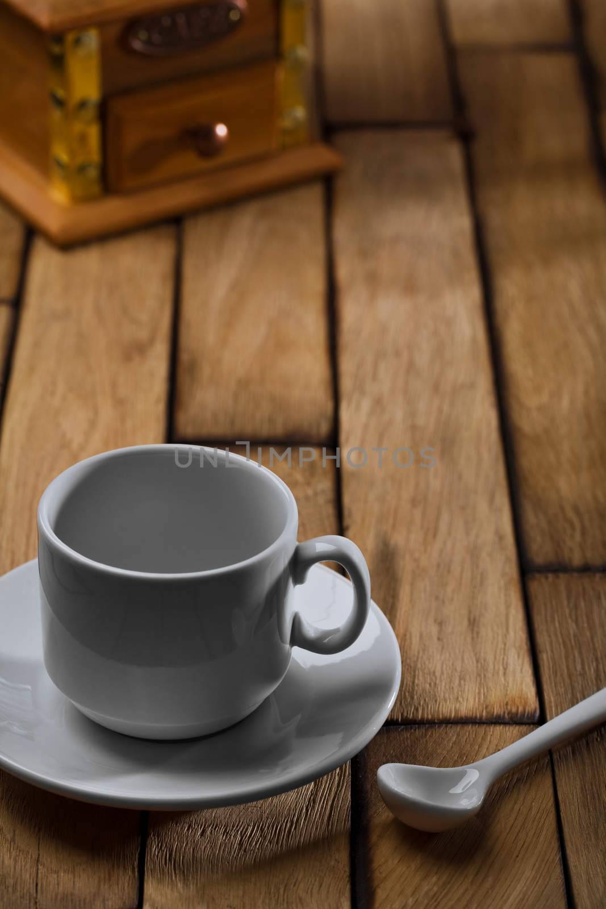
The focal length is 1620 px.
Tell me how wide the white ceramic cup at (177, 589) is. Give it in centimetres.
I'd put it at 8.2 cm.
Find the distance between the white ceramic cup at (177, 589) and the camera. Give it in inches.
15.1 in.
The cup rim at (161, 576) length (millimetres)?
Somewhere around 64 mm.
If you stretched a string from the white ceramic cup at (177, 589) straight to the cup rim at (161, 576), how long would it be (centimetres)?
They're about 0.5 cm apart.
